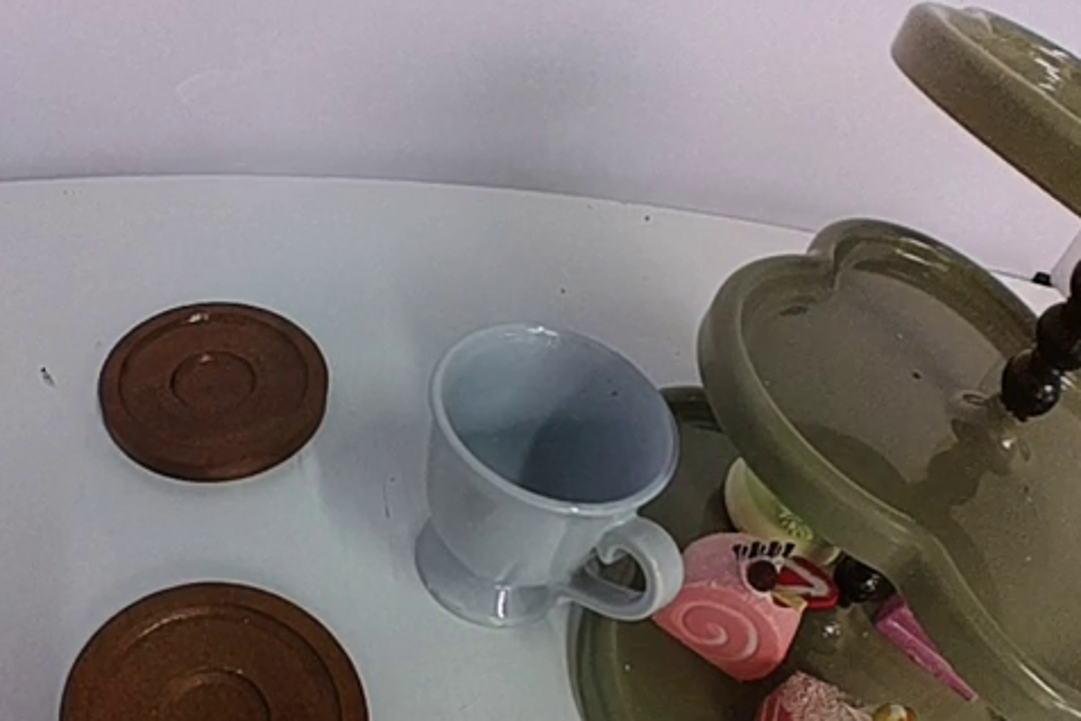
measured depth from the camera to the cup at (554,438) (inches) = 12.0
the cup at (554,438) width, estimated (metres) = 0.082
